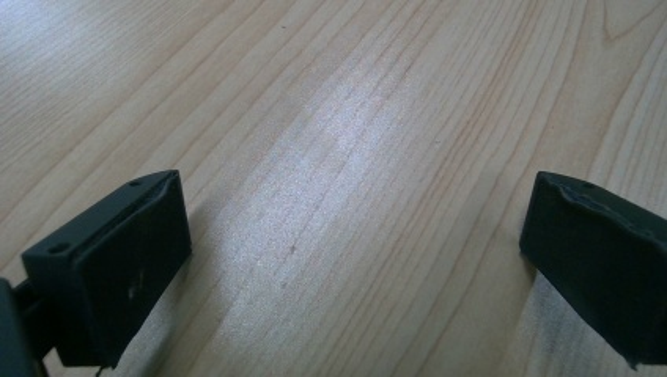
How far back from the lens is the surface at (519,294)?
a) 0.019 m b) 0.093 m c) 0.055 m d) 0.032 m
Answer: b
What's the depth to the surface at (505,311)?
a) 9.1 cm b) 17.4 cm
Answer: a
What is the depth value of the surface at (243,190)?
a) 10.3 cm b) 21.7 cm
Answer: a
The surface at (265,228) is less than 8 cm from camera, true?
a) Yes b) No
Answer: b
